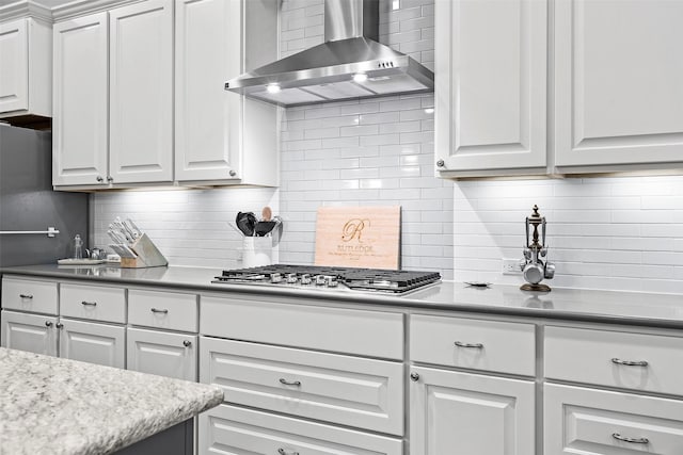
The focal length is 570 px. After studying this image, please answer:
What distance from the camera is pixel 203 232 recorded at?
356 cm

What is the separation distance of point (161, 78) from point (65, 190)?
110cm

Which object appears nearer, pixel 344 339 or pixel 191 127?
pixel 344 339

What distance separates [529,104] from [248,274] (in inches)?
56.6

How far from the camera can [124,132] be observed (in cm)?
339

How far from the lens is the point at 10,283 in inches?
131

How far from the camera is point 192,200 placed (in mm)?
3600

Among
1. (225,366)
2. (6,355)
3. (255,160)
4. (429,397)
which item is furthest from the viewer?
(255,160)

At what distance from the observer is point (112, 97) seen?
3.44m

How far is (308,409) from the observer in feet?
7.69

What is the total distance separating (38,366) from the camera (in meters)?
1.15

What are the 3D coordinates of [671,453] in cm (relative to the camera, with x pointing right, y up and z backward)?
(102, -70, -176)

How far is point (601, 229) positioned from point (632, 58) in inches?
28.9

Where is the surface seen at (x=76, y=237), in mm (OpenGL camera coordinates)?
(-1802, -65, -3873)

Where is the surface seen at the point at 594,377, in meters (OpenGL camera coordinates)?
(0.83, -0.49, -1.86)

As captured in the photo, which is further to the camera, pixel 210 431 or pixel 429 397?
pixel 210 431

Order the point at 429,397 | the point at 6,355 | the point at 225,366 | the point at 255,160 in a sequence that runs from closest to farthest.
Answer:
the point at 6,355 < the point at 429,397 < the point at 225,366 < the point at 255,160

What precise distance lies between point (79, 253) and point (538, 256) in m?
2.96

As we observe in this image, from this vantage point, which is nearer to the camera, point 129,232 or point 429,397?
point 429,397

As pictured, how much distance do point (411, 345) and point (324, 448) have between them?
0.59 metres

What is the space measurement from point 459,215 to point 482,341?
2.92ft

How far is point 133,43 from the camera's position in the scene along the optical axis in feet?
11.0

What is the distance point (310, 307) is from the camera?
7.67 feet
